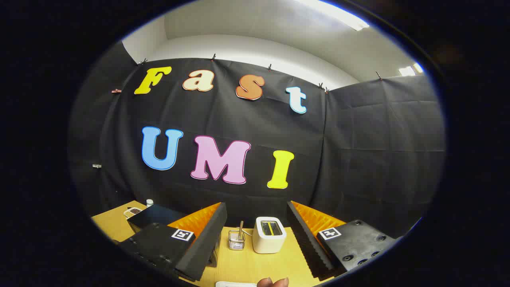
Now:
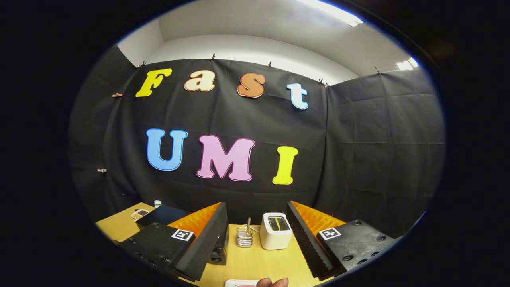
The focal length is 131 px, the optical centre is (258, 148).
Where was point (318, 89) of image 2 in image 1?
[318, 94]
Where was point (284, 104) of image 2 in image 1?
[283, 107]
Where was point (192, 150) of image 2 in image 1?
[187, 150]
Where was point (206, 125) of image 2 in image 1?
[203, 126]
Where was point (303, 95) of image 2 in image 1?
[301, 98]
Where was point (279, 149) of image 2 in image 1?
[275, 153]
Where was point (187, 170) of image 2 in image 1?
[181, 170]
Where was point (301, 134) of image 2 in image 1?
[298, 139]
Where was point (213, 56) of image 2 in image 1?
[214, 56]
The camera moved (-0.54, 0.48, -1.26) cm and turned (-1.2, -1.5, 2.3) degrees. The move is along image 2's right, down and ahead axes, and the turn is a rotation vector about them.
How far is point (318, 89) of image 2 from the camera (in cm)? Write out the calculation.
In image 1: (318, 94)
Lens distortion: too large to triangulate
Depth by eye ~ 99.9 cm
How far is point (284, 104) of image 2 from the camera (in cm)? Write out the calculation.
In image 1: (283, 107)
Lens distortion: too large to triangulate
Depth by eye ~ 91.2 cm
